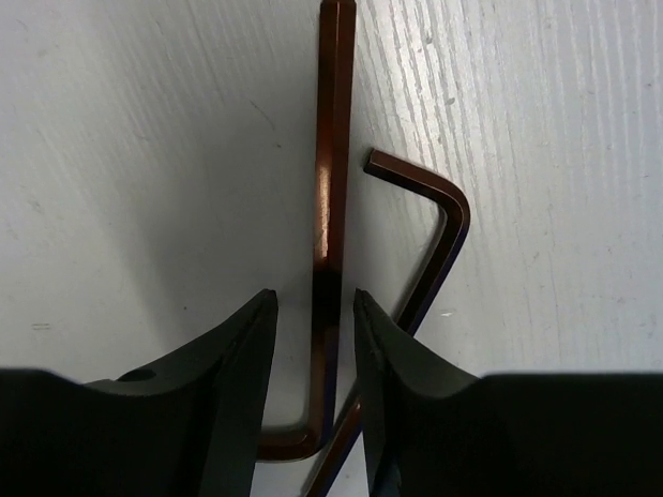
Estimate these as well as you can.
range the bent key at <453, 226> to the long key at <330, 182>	4 cm
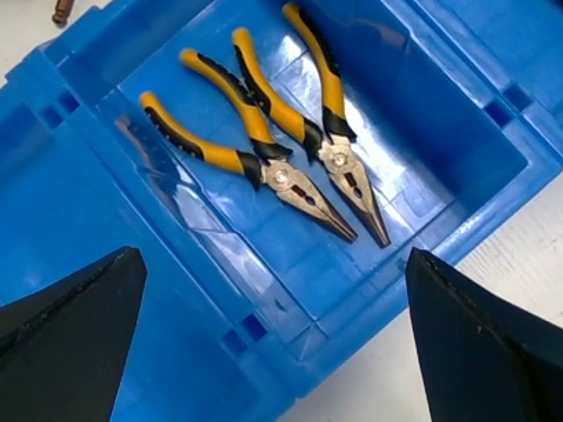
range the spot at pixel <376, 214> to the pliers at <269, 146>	8 cm
